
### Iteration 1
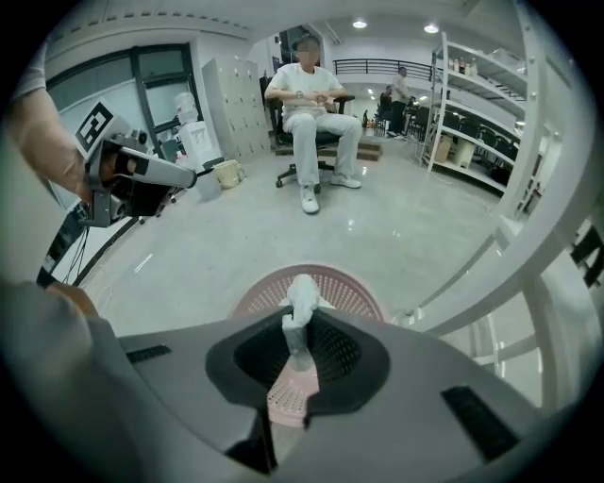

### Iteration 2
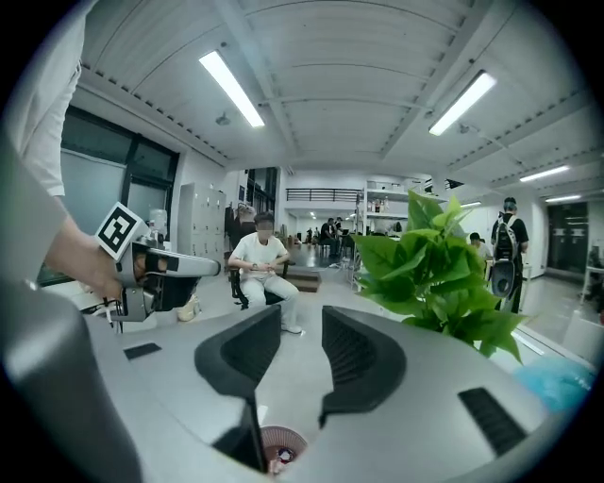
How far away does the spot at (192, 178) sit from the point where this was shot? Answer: 232.3 cm
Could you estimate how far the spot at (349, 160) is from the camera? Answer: 285.6 cm
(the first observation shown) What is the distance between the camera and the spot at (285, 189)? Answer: 122.1 cm
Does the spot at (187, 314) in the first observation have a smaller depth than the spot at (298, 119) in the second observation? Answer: Yes
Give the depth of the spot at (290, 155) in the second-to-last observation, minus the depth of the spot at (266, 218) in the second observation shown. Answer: 100.9 cm
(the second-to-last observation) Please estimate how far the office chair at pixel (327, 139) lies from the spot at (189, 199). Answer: 163.9 cm
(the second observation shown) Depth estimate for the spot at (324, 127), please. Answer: 214.5 cm
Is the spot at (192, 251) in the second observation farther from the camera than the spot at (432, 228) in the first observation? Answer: Yes
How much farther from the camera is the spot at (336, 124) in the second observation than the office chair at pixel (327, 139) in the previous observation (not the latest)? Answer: 112.1 cm
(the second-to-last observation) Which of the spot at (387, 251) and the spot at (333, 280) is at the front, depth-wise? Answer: The spot at (333, 280)
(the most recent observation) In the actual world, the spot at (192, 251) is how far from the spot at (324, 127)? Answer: 317.9 cm
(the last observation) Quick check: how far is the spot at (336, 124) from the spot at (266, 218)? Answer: 212.2 cm
